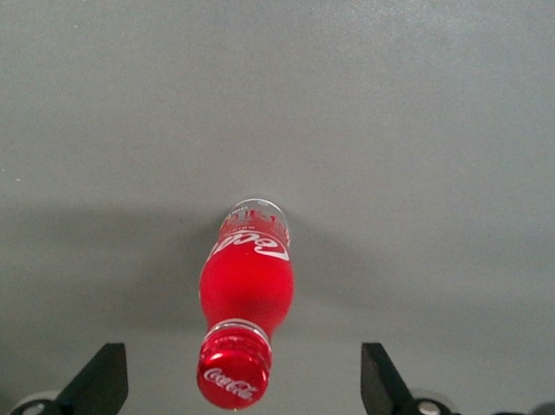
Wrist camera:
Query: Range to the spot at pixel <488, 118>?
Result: Around 30.1 cm.
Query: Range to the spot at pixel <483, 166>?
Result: Around 31.0 cm.
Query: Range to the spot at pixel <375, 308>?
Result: Around 33.5 cm.
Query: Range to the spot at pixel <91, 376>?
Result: Around 11.2 cm.
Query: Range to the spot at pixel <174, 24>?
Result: Around 28.0 cm.
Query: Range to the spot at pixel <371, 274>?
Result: Around 32.8 cm.
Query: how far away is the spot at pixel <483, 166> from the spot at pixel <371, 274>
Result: It's about 11.9 cm.
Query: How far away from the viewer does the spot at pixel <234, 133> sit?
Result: 29.9 cm.
